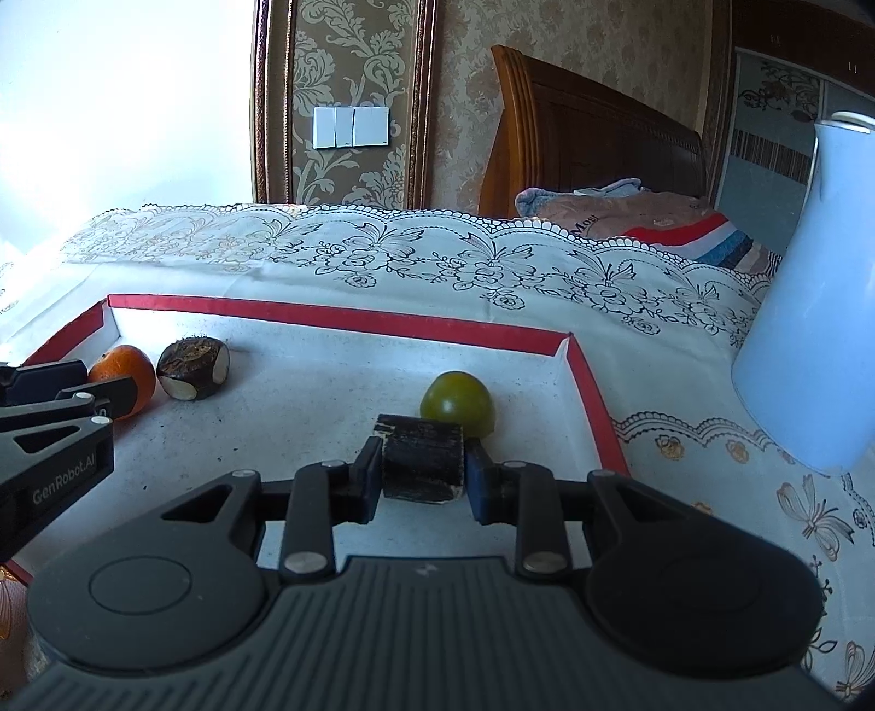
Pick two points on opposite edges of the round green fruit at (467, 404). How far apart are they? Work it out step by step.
Real size ≈ 3.2 cm
Endpoints: (428, 388), (495, 417)
Apparent size = √((495 - 428)² + (417 - 388)²) = 73 px
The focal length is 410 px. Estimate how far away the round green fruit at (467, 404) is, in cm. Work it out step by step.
Depth = focal length · real size / apparent size = 410 · 3.2 / 73 = 18.0 cm
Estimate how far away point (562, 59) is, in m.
1.024
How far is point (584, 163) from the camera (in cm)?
112.1
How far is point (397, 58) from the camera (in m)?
0.726
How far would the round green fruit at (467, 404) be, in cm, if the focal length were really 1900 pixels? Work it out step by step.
Depth = focal length · real size / apparent size = 1900 · 3.2 / 73 = 83.3 cm
